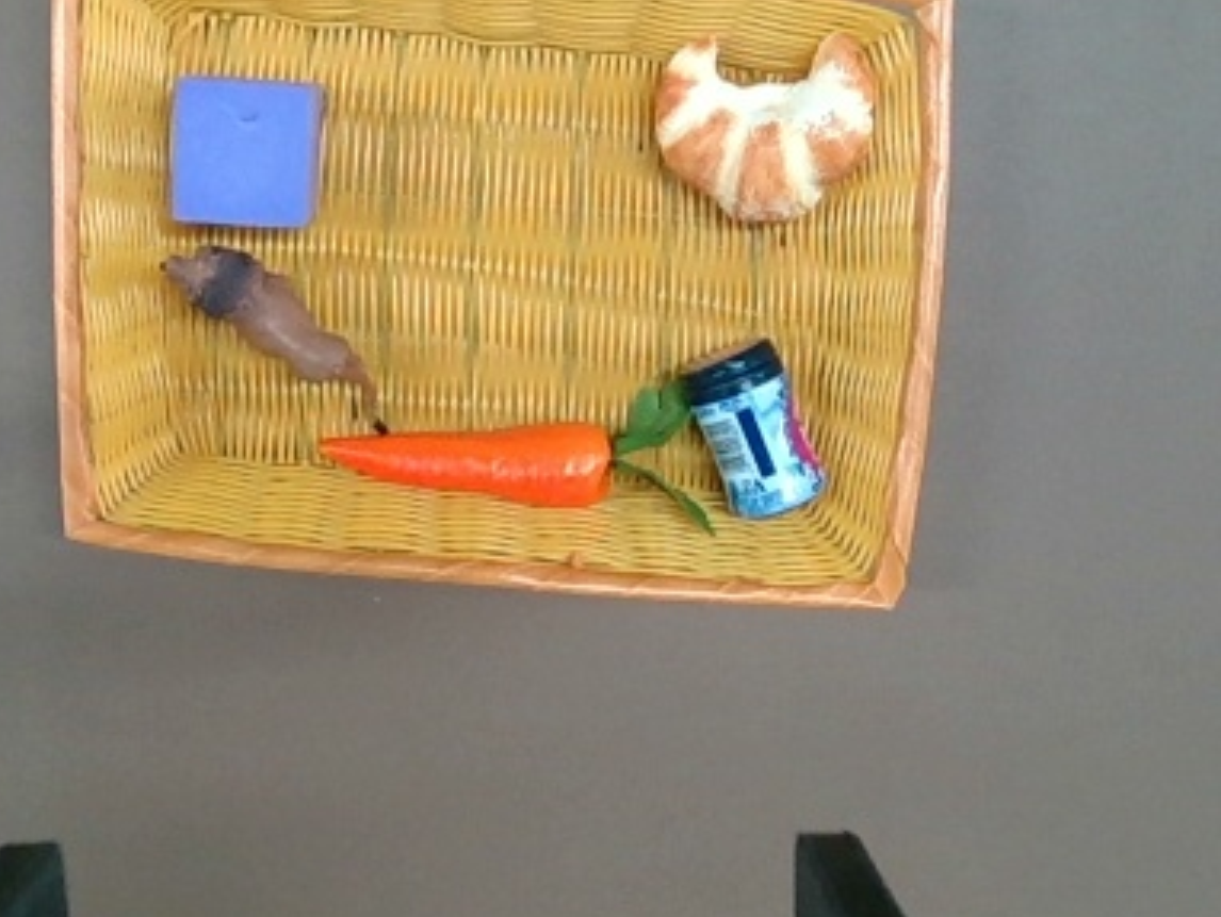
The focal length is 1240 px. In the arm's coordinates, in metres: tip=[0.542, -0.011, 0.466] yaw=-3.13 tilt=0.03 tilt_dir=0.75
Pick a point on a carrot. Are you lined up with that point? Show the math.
Carrot: pixel (557, 461)
Spot straight below the gripper: (510, 396)
Gap right in the image ≈ 0.023 m
Gap up in the image ≈ -0.028 m
Image right, in the arm's axes = (cos(yaw), sin(yaw)) = (cos(-3.13), sin(-3.13)) = (-1.000, -0.012)
Image up, in the arm's axes = (-sin(yaw), cos(yaw)) = (0.012, -1.000)
Move = gap right × image right + gap up × image up = 0.023 × (-1.000, -0.012) + (-0.028) × (0.012, -1.000) = (-0.023, 0.028) m
Goal = tip + move = (0.542, -0.011) + (-0.023, 0.028) = (0.519, 0.017) m
Distance to move = √((-0.023)² + 0.028²) = 0.036 m
Lined up (within 0.02 m)? 0.036 ≥ 0.02, so no
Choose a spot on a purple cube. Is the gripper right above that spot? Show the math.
Purple cube: pixel (244, 135)
Spot straight below the gripper: (510, 396)
Gap right in the image ≈ -0.114 m
Gap up in the image ≈ 0.125 m
Image right, in the arm's axes = (cos(yaw), sin(yaw)) = (cos(-3.13), sin(-3.13)) = (-1.000, -0.012)
Image up, in the arm's axes = (-sin(yaw), cos(yaw)) = (0.012, -1.000)
Move = gap right × image right + gap up × image up = -0.114 × (-1.000, -0.012) + 0.125 × (0.012, -1.000) = (0.116, -0.124) m
Goal = tip + move = (0.542, -0.011) + (0.116, -0.124) = (0.658, -0.135) m
Distance to move = √(0.116² + (-0.124)²) = 0.170 m
Lined up (within 0.02 m)? 0.170 ≥ 0.02, so no
